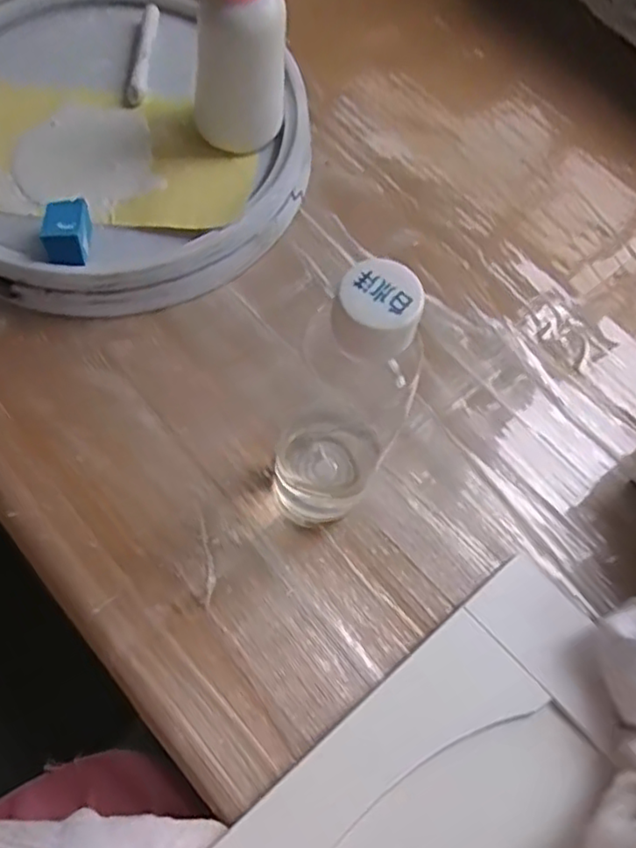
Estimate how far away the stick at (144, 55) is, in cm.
50.4
